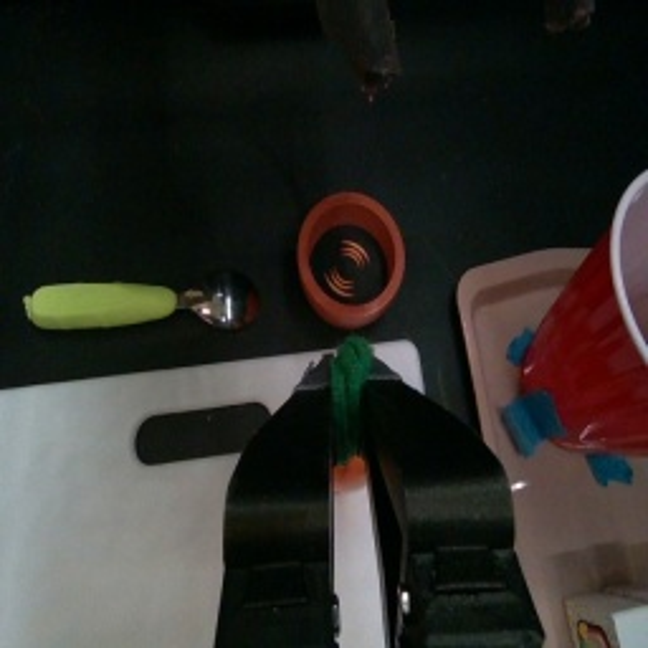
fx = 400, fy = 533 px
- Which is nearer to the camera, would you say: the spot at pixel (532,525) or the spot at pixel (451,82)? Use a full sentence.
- Of the spot at pixel (532,525) and the spot at pixel (451,82), the one in front from the camera's view is the spot at pixel (532,525).
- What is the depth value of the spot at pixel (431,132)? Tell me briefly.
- The spot at pixel (431,132) sits 31.7 cm from the camera.
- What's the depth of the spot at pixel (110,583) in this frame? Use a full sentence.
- The scene depth at the spot at pixel (110,583) is 21.0 cm.
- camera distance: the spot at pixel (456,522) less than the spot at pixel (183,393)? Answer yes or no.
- yes
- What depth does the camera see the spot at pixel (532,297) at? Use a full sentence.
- Relative to the camera, the spot at pixel (532,297) sits at a depth of 27.8 cm.
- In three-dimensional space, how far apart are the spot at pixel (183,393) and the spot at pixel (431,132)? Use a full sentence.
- The direct distance between the spot at pixel (183,393) and the spot at pixel (431,132) works out to 23.8 cm.
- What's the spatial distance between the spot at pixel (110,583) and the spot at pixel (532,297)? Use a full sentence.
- Taking depth into account, the spot at pixel (110,583) and the spot at pixel (532,297) are 29.4 cm apart.
